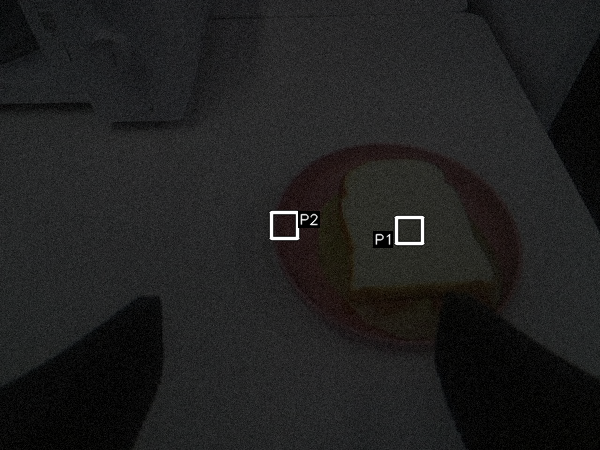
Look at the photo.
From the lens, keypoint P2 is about 16.9 in away.
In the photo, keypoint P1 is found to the right of the gripper.
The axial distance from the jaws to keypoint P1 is 9.5 in.
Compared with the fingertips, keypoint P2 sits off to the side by 0.3 in left.
